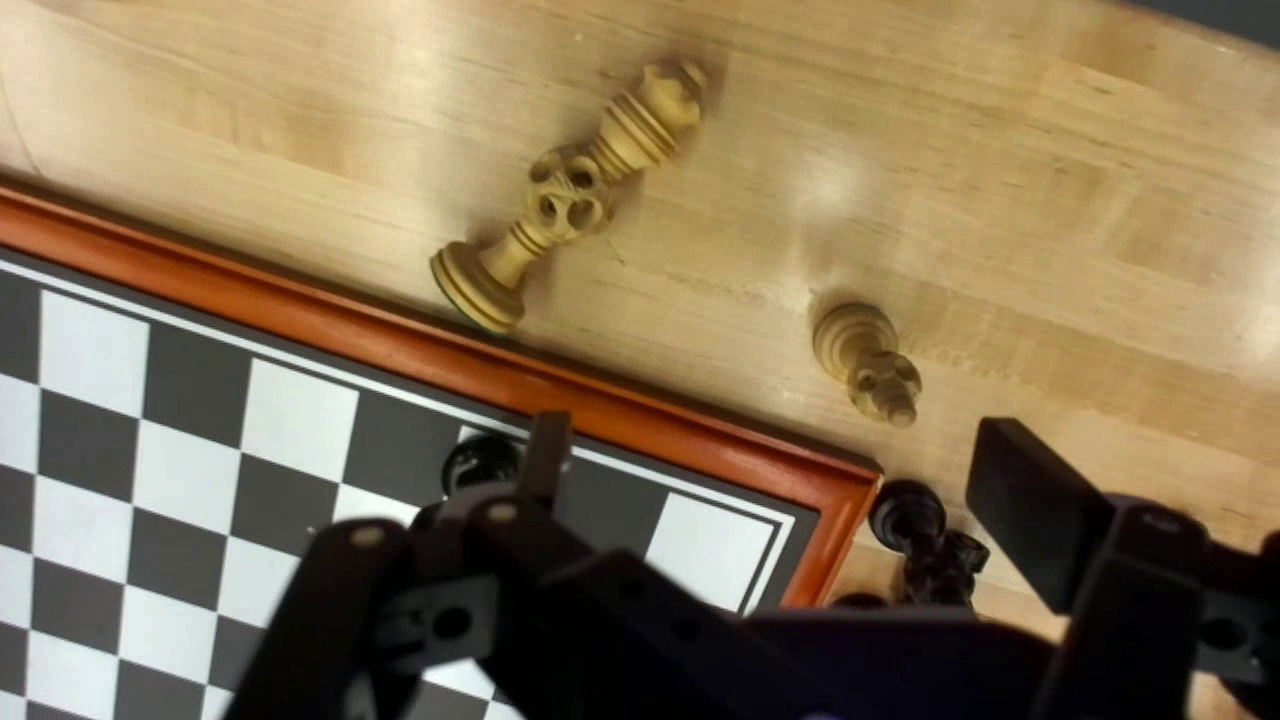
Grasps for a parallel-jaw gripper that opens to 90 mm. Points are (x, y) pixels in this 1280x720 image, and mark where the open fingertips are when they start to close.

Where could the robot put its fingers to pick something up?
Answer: [[779, 379], [980, 366]]

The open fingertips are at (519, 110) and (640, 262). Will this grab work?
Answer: Yes

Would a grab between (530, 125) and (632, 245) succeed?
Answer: Yes

